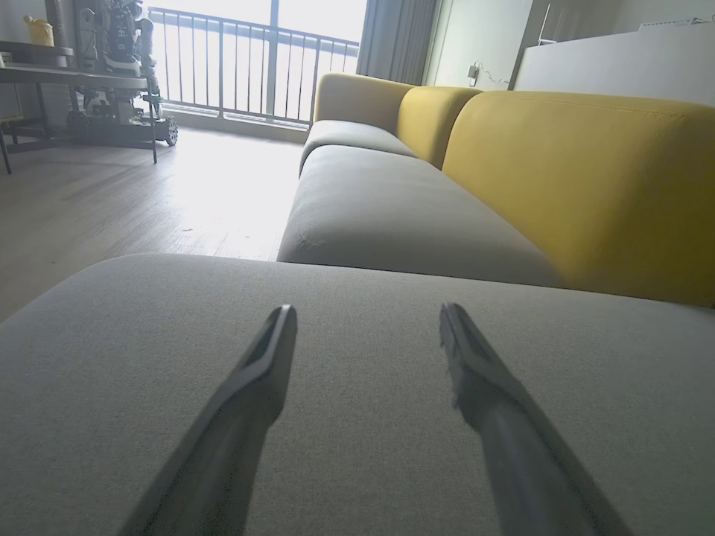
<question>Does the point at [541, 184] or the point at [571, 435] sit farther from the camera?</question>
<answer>The point at [541, 184].</answer>
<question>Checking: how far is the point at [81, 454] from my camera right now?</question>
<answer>About 22.2 cm.</answer>
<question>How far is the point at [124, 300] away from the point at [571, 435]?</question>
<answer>About 42.4 cm.</answer>
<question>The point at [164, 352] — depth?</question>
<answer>About 30.6 cm.</answer>
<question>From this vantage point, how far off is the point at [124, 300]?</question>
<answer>About 37.4 cm.</answer>
